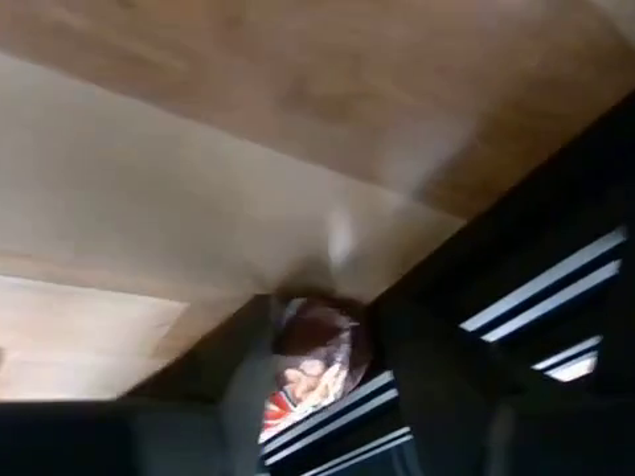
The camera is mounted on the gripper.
Estimate how far from the lens the red-brown candy bar at [312, 360] is. Reply in plain English.
The red-brown candy bar at [312, 360] sits 0.100 m from the camera.
Depth to the black rail at [498, 286], please. Reply in plain English.
The depth of the black rail at [498, 286] is 0.093 m.
Depth reading at point [504, 263]? Reply in plain English.
From the viewpoint of this photo, point [504, 263] is 0.092 m away.
Give me the range from the camera to point [232, 214]. Reply in plain English.
The picture puts point [232, 214] at a depth of 0.076 m.
